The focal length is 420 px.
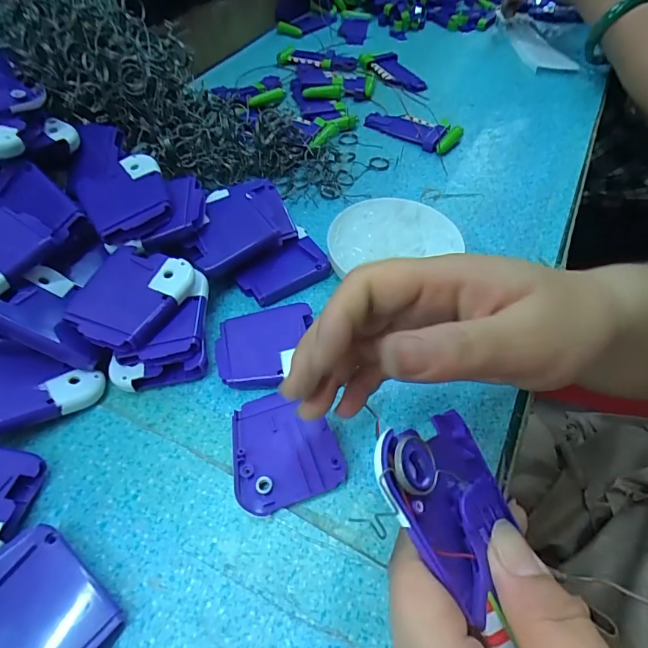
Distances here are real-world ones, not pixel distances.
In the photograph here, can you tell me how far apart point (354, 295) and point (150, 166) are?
18.9 cm

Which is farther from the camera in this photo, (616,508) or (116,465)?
(616,508)

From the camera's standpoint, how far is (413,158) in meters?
0.382

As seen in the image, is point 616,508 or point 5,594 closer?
point 5,594

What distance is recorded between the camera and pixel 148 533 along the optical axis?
7.71 inches

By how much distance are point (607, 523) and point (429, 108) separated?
15.62 inches

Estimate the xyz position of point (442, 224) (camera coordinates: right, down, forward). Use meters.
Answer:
(0.086, -0.072, 0.305)

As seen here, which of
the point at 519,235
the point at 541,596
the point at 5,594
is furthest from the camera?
the point at 519,235

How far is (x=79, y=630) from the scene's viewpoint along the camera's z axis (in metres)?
0.164

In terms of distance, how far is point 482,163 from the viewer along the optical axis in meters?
0.378

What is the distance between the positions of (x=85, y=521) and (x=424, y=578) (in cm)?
16.2

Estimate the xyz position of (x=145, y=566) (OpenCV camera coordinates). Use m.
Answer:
(-0.080, 0.108, 0.188)

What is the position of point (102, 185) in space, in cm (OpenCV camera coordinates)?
(-14.0, -8.8, 26.6)

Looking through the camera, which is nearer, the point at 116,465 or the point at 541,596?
the point at 541,596

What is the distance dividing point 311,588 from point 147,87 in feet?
1.061

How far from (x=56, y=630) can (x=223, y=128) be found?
1.031ft

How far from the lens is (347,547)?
192 millimetres

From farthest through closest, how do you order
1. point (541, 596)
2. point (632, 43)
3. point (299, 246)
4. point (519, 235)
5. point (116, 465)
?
point (632, 43) > point (519, 235) > point (299, 246) > point (116, 465) > point (541, 596)

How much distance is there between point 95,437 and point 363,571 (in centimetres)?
15.2

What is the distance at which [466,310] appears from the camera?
165 millimetres

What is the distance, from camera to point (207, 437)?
0.733 ft

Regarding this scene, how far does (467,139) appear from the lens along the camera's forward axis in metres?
0.399

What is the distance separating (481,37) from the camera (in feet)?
1.842
